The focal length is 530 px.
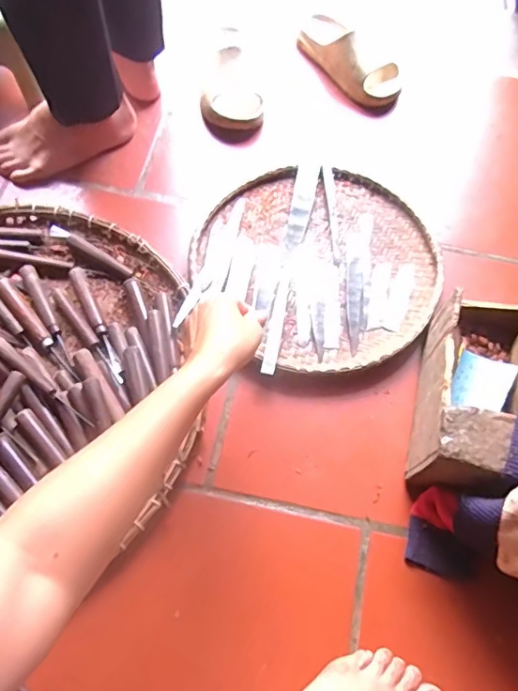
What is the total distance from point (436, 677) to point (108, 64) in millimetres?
800

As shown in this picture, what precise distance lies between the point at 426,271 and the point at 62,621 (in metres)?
0.591

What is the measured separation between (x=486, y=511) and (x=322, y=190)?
49.6cm

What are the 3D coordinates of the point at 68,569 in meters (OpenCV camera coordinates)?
(-0.122, 0.144, 0.341)

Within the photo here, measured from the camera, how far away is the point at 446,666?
1.748ft

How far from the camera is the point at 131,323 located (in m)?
0.695

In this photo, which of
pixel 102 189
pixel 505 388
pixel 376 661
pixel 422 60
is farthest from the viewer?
pixel 422 60

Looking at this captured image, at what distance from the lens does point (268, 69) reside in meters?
0.827

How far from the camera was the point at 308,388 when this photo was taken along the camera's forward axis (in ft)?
2.201

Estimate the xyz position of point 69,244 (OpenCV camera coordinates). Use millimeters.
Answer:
(-262, -140, 736)

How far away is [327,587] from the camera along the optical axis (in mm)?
563

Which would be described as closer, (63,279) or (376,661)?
(376,661)

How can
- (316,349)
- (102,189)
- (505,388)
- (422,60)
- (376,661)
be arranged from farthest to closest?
(422,60) > (102,189) > (316,349) > (505,388) > (376,661)

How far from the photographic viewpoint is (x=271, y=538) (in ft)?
1.891

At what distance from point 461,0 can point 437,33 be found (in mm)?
135

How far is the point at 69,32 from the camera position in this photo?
64.9cm

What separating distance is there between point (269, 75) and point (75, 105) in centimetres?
29.8

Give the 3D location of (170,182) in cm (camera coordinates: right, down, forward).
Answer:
(-14.4, -26.5, 86.3)

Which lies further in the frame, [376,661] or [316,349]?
[316,349]

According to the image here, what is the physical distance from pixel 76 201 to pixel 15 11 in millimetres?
245

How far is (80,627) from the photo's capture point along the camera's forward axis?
536 mm

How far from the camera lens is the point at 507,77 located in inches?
36.32

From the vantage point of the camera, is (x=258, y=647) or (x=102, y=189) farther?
(x=102, y=189)
